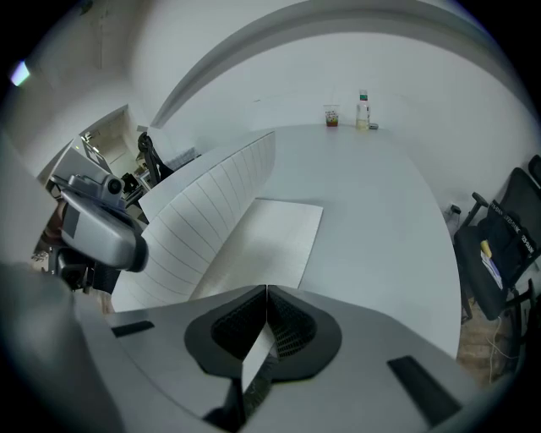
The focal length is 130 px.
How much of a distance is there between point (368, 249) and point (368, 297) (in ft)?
0.163

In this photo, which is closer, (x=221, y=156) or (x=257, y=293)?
(x=257, y=293)

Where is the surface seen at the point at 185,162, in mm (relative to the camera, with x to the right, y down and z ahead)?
(-1127, -822, 1504)

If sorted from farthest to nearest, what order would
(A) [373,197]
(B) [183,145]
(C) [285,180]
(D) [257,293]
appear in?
(B) [183,145] > (C) [285,180] > (A) [373,197] > (D) [257,293]

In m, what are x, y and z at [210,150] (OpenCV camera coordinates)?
(-0.368, -0.465, 0.735)

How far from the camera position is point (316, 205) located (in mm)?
175

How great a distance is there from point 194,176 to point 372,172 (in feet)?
1.732

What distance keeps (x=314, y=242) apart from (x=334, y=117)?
30.63 inches

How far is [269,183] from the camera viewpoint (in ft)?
0.806

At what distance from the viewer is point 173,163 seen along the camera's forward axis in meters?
1.372

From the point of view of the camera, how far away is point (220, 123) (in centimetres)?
105.4

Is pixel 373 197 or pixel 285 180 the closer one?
pixel 373 197

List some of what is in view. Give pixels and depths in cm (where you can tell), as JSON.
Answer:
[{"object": "lined inner leaf", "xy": [199, 224]}, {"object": "small cup", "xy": [330, 116], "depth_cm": 54.0}, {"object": "bottle", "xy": [363, 111]}]

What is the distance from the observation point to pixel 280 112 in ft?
2.443

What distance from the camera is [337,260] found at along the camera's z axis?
0.116 m

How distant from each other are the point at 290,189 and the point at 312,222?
0.085m

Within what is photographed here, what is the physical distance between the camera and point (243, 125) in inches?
38.02

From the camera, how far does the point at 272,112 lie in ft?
2.519
